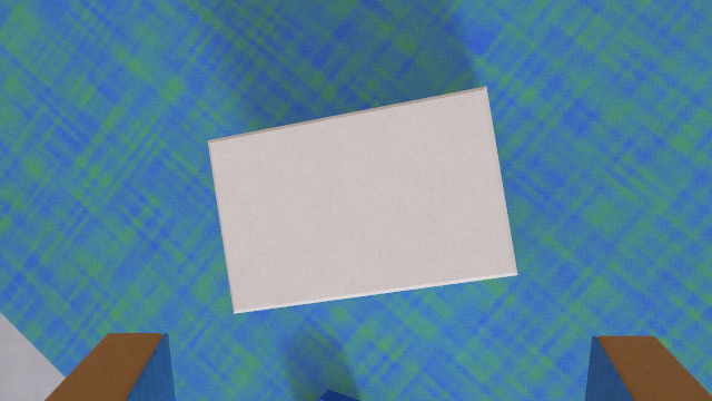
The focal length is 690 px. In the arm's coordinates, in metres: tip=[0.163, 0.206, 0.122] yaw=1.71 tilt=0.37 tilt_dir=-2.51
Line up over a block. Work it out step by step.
Block: pixel (363, 203)
Where the gripper would land: (452, 271)
Error right in the image ~ -0.020 m
Error up in the image ~ 0.027 m
Image right, in the arm's axes = (cos(yaw), sin(yaw)) = (cos(1.71), sin(1.71)) = (-0.139, 0.990)
Image up, in the arm's axes = (-sin(yaw), cos(yaw)) = (-0.990, -0.139)
Move = error right * image right + error up * image up = -0.020 * (-0.139, 0.990) + 0.027 * (-0.990, -0.139) = (-0.024, -0.024) m
New position = tip + move = (0.163, 0.206) + (-0.024, -0.024) = (0.139, 0.182) m
Distance to move = sqrt((-0.024)**2 + (-0.024)**2) = 0.034 m
Lined up already (within 0.02 m)? 0.034 >= 0.02, so no
